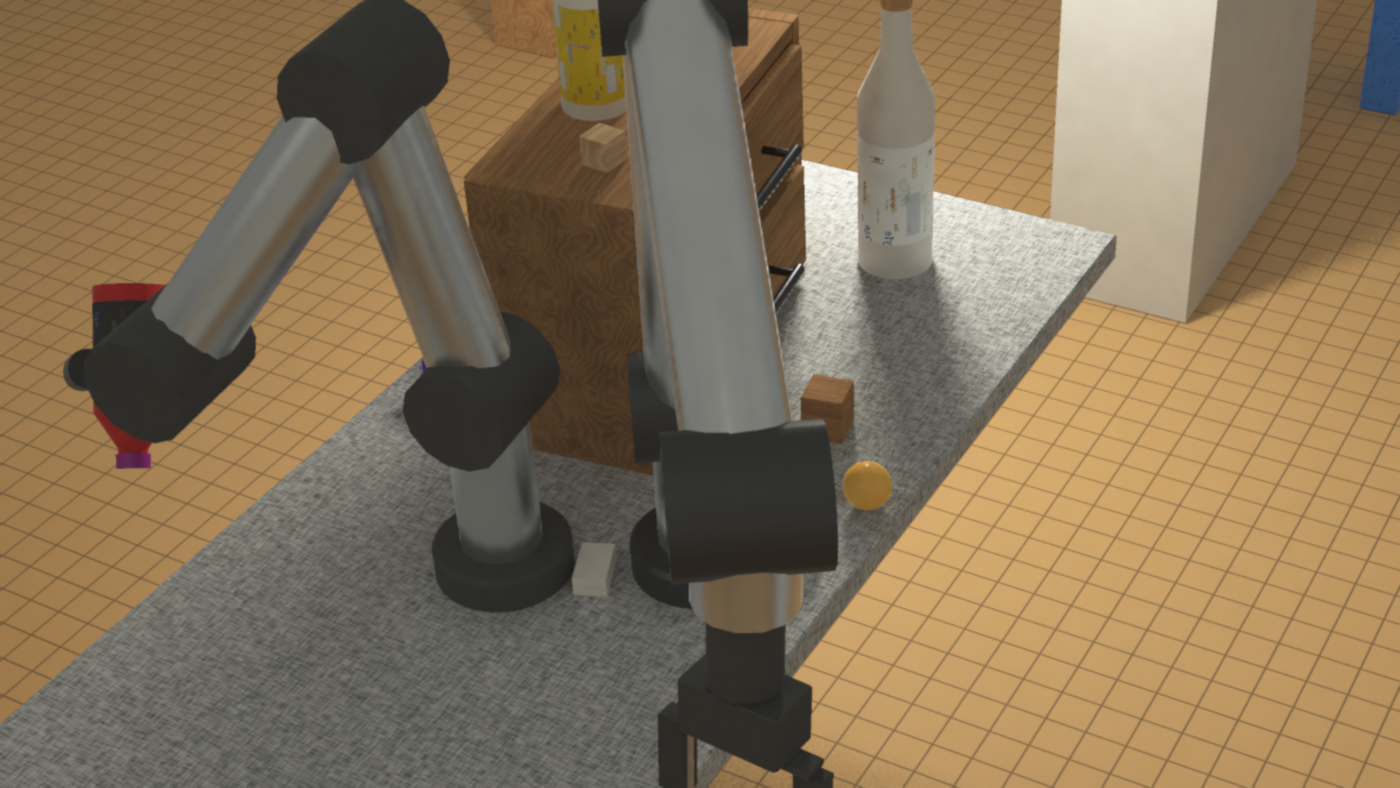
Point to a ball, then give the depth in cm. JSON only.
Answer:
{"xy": [867, 485], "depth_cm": 187.7}

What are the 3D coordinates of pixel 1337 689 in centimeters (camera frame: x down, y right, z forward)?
(34.6, 74.6, 255.7)

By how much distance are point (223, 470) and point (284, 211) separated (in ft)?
4.766

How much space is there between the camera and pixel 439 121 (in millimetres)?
3796

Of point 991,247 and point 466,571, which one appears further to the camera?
point 991,247

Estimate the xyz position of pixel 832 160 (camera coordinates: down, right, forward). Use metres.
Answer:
(-0.387, 0.220, 3.621)

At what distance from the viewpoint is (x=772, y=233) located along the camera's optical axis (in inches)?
82.32

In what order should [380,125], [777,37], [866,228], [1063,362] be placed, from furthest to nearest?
1. [1063,362]
2. [866,228]
3. [777,37]
4. [380,125]

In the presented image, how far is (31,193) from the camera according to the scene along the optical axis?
12.001 feet

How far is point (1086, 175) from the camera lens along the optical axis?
313.2cm

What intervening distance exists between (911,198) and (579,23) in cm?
43.6

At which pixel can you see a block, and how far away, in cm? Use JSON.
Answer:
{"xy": [594, 569], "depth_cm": 183.0}

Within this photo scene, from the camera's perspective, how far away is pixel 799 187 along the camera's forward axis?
84.32 inches

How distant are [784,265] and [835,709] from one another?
2.162 feet

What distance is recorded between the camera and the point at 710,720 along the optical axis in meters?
1.337

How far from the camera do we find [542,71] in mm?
3931

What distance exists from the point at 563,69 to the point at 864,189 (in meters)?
0.387

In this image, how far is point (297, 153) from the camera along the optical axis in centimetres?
160.4

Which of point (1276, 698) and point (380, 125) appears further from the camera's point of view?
point (1276, 698)
